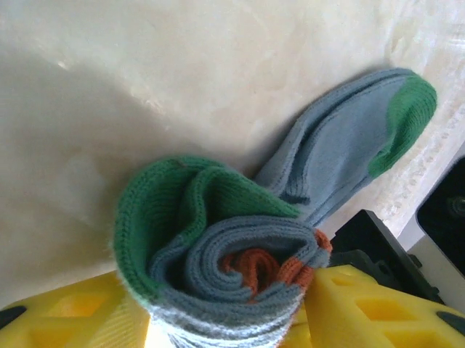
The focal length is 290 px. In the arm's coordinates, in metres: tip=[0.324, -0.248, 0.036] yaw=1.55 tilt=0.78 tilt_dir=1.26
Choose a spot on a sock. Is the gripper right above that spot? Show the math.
Sock: pixel (215, 255)
Spot straight below the gripper: (192, 244)
Error right in the image ≈ -0.010 m, after correcting for the viewing angle (in raw pixels, the point is right of the landing spot)
Error up in the image ≈ 0.025 m, after correcting for the viewing angle (in raw pixels, the point is below the landing spot)
Image right, in the arm's axes = (cos(yaw), sin(yaw)) = (cos(1.55), sin(1.55)) = (0.021, 1.000)
Image up, in the arm's axes = (-sin(yaw), cos(yaw)) = (-1.000, 0.021)
Move = error right × image right + error up × image up = -0.010 × (0.021, 1.000) + 0.025 × (-1.000, 0.021) = (-0.025, -0.009) m
Target = tip + move = (0.324, -0.248) + (-0.025, -0.009) = (0.299, -0.257) m
Length of the move = √((-0.025)² + (-0.009)²) = 0.027 m
Lined up (within 0.02 m)? 0.027 ≥ 0.02, so no
